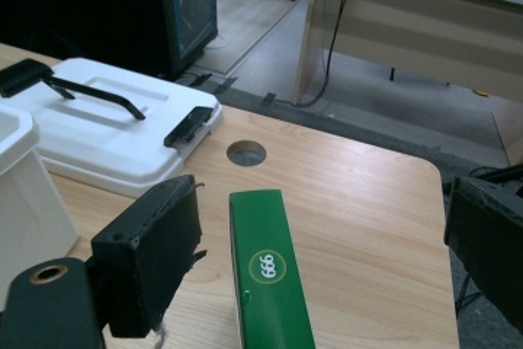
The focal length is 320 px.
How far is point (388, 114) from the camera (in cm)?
170.8
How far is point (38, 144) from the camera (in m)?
0.32
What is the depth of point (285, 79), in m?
1.80
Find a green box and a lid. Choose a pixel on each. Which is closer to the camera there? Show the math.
Green box: pixel (270, 304), depth ≈ 12.6 cm
Lid: pixel (13, 134), depth ≈ 19.0 cm
Depths: 12.6 < 19.0
Closer: green box
